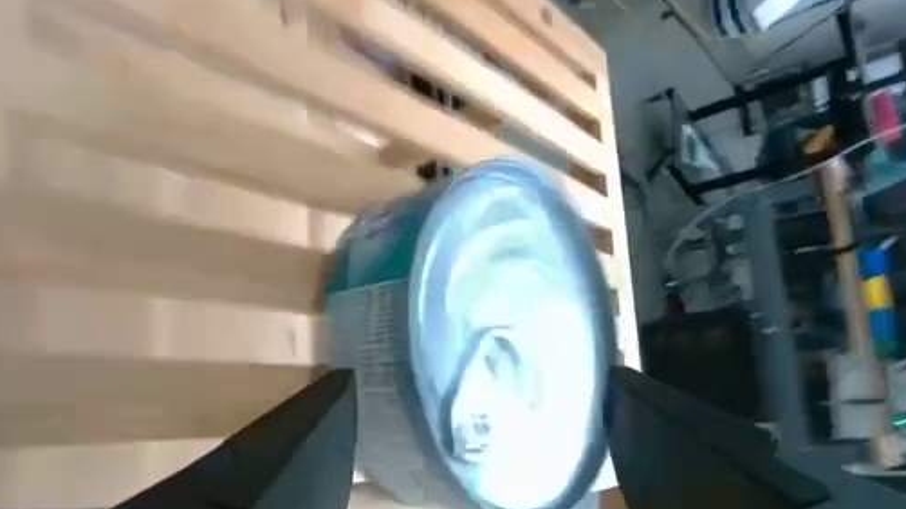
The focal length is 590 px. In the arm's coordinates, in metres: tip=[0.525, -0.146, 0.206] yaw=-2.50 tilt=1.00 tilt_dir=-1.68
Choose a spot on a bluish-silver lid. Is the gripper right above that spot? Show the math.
Bluish-silver lid: pixel (480, 367)
Going straight down, the gripper lands at: (451, 396)
Error right in the picture ≈ 0.008 m
Error up in the picture ≈ 0.007 m
Picture right, in the arm's axes = (cos(yaw), sin(yaw)) = (cos(-2.50), sin(-2.50)) = (-0.801, -0.598)
Picture up, in the arm's axes = (-sin(yaw), cos(yaw)) = (0.598, -0.801)
Move = error right · picture right + error up · picture up = 0.008 · (-0.801, -0.598) + 0.007 · (0.598, -0.801) = (-0.002, -0.010) m
Goal = tip + move = (0.525, -0.146) + (-0.002, -0.010) = (0.523, -0.156) m
Length of the move = √((-0.002)² + (-0.010)²) = 0.010 m
Lined up (within 0.02 m)? 0.010 < 0.02, so yes
